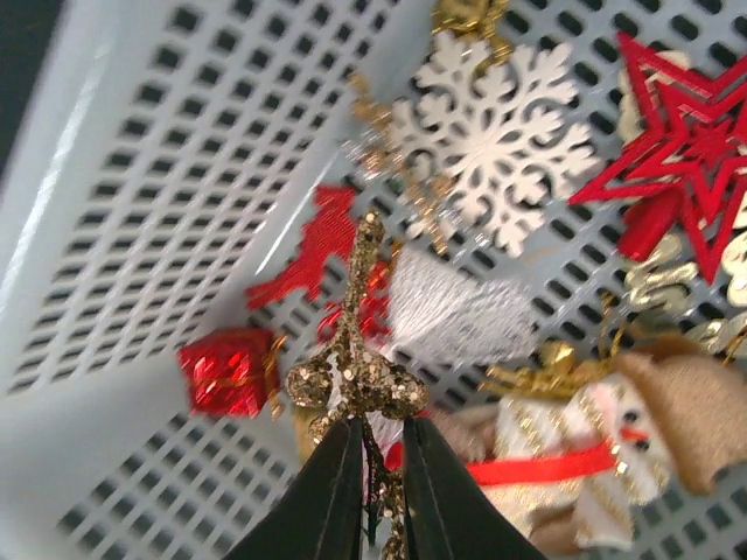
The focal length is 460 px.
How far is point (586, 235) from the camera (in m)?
0.18
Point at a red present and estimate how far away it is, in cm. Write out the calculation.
Location: (229, 368)
Edges: (183, 370), (277, 374)
Span in the image = sqrt((277 - 183)^2 + (374 - 370)^2) = 94 px
Actual span ≈ 4.2 cm
Depth = focal length * actual span / span in the image = 460 * 4.2 / 94 = 20.6 cm
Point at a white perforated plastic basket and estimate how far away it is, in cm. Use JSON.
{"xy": [188, 123], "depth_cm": 13.3}
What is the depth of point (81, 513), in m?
0.17
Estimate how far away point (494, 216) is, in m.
0.18
